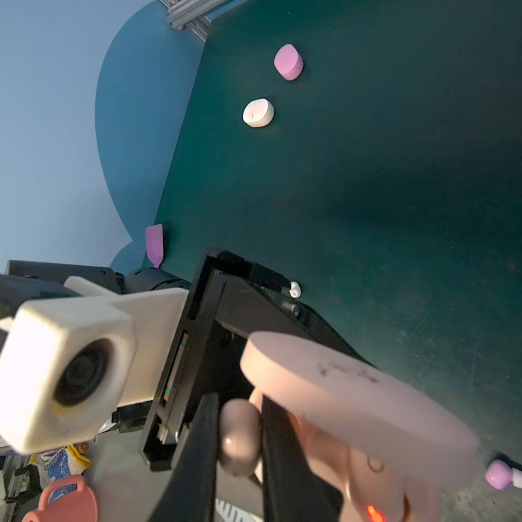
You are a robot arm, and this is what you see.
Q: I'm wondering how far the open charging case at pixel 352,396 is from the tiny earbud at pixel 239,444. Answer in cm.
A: 3 cm
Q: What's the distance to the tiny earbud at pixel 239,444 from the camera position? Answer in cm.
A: 7 cm
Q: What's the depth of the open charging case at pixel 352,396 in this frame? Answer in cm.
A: 7 cm
